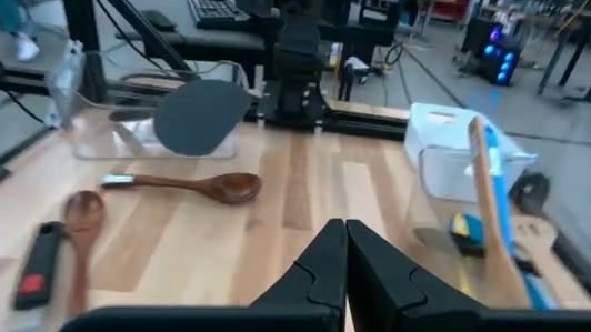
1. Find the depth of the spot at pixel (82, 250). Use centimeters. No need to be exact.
37 centimeters.
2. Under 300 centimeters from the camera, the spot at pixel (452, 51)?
Nope.
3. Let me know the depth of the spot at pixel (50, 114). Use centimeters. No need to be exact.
59 centimeters.
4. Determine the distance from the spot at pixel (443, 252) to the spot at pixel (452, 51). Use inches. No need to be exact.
232 inches.
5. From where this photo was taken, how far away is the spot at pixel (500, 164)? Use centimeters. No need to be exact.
42 centimeters.
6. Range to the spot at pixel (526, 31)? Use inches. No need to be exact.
175 inches.
